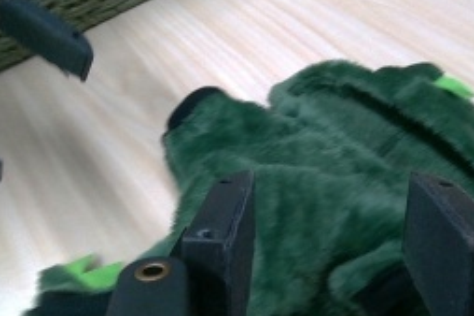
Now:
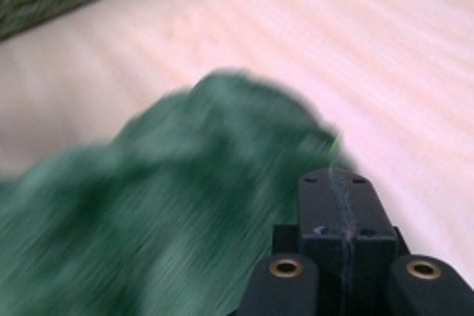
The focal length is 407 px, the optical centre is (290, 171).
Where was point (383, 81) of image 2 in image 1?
hidden
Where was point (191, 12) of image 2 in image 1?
[146, 62]
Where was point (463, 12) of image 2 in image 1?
hidden
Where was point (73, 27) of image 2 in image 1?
[22, 79]
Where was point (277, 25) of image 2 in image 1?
[234, 78]
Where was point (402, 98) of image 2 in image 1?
hidden
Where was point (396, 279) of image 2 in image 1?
on the gripper
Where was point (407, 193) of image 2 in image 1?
hidden
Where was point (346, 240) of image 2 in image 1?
on the gripper
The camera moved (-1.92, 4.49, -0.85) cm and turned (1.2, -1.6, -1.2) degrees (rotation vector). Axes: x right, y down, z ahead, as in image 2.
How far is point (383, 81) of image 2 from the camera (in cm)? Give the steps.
Match in image 1: hidden, so can't triangulate
Depth ≈ 24.2 cm
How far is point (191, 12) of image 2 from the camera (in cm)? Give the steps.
Match in image 1: (146, 62)
Lens distortion: small
Corrected for the turn = (146, 62) rotated by (-1.2, 1.6, 1.2) degrees = (162, 69)
Parallax in y = 69 − 12 = 57 px
Pixels from centre = 69 − 171 = -102 px
Depth = (focal length × move down − pixels from centre × move ahead) ÷ parallax = (407 × 4.49 − (-102) × (-0.85)) ÷ 57 = (1827.43 − 86.7) ÷ 57 = 1740.73 ÷ 57 = 30.5 cm
